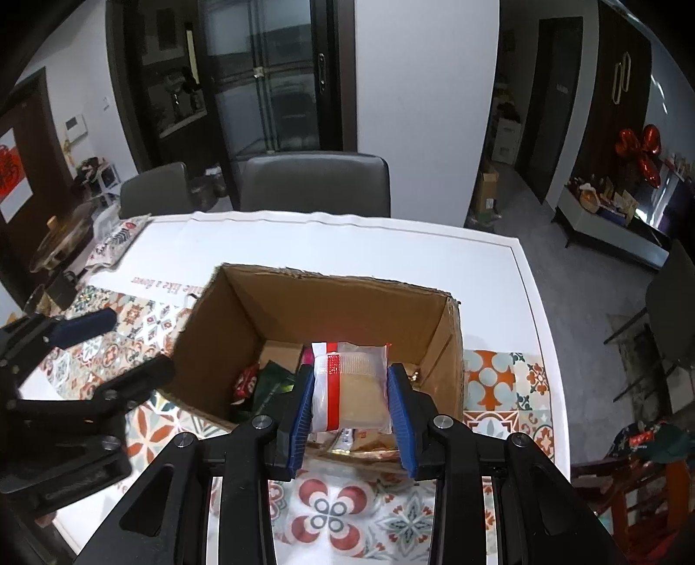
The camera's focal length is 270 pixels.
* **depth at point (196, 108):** 206.5 centimetres
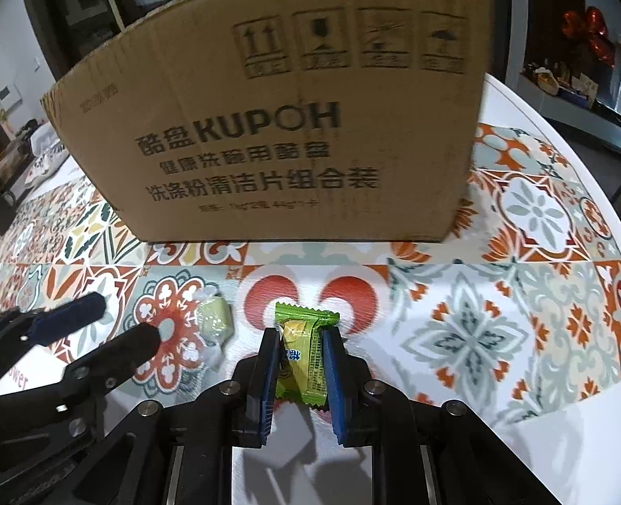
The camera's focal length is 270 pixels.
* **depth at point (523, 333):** 11.8 centimetres
